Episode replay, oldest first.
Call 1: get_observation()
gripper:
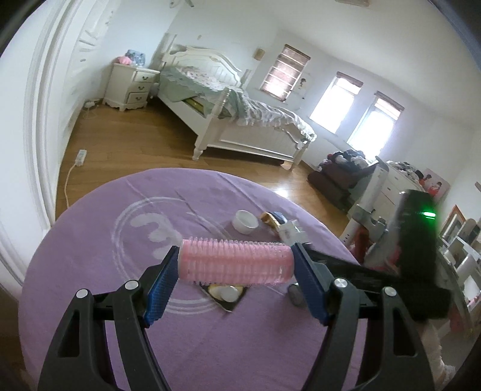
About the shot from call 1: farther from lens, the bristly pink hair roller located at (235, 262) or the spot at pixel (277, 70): the spot at pixel (277, 70)
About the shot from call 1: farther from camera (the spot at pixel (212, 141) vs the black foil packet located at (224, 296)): the spot at pixel (212, 141)
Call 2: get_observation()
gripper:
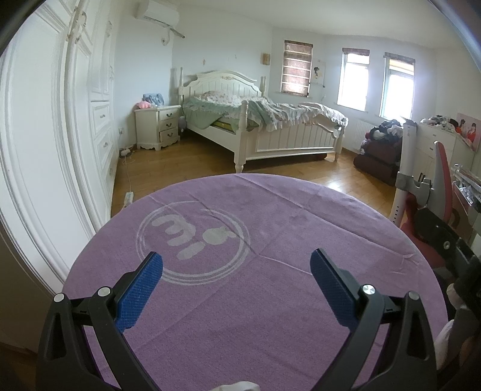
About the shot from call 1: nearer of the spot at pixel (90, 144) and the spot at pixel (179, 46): the spot at pixel (90, 144)
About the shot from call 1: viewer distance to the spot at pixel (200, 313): 149mm
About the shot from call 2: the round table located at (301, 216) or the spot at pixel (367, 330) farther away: the round table located at (301, 216)
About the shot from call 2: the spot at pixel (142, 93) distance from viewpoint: 2190mm
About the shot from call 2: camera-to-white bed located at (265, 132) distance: 1682mm
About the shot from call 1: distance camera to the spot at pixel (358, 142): 2958mm
